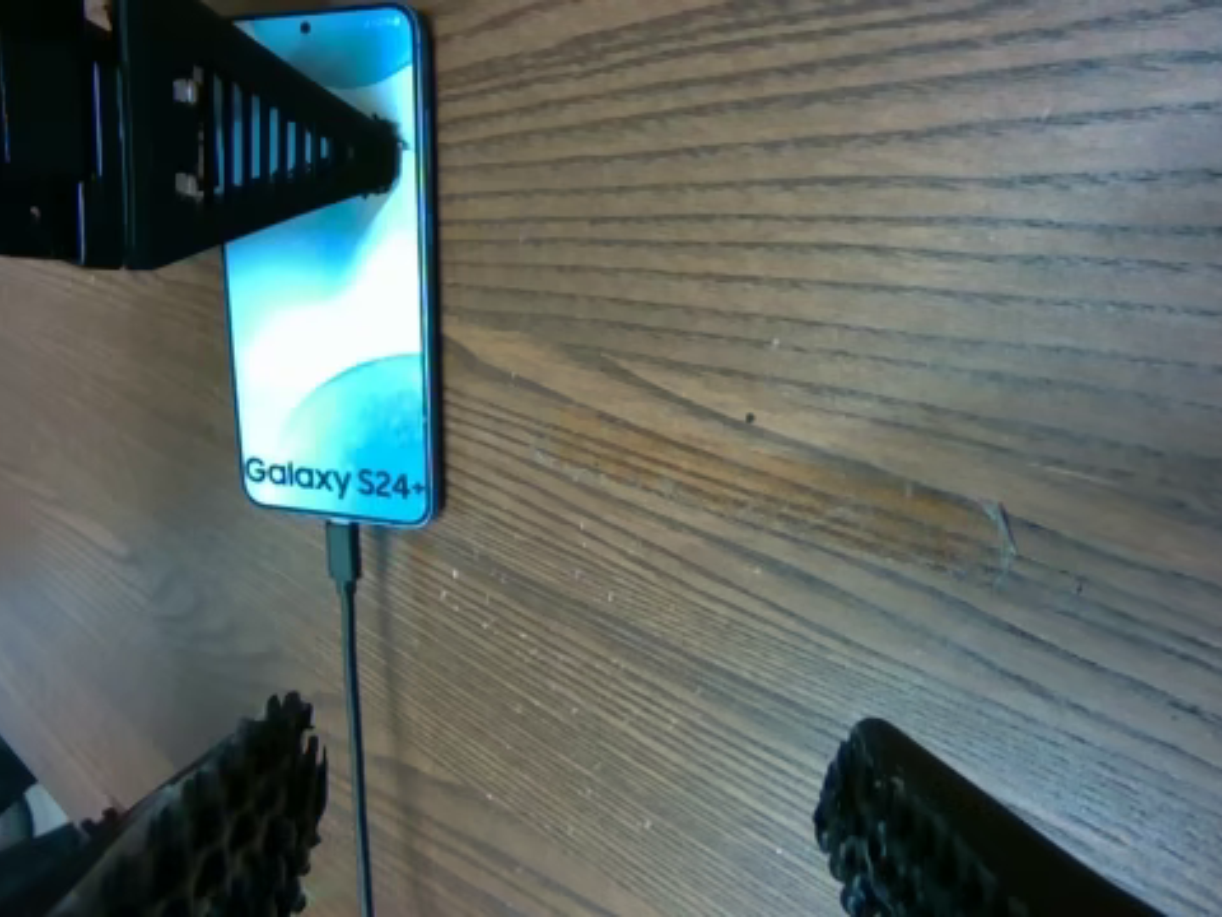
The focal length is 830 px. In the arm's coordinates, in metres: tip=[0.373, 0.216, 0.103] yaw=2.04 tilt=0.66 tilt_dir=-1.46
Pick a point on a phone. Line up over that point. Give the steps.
Phone: at (332, 276)
Where the gripper would land: (897, 525)
Gap right in the image ≈ -0.180 m
Gap up in the image ≈ 0.054 m
Image right, in the arm's axes = (cos(yaw), sin(yaw)) = (cos(2.04), sin(2.04)) = (-0.452, 0.892)
Image up, in the arm's axes = (-sin(yaw), cos(yaw)) = (-0.892, -0.452)
Move = gap right · image right + gap up · image up = -0.180 · (-0.452, 0.892) + 0.054 · (-0.892, -0.452) = (0.033, -0.185) m
Target = tip + move = (0.373, 0.216) + (0.033, -0.185) = (0.406, 0.031) m
Distance to move = √(0.033² + (-0.185)²) = 0.188 m
Lined up to begin with (within 0.02 m)? 0.188 ≥ 0.02, so no
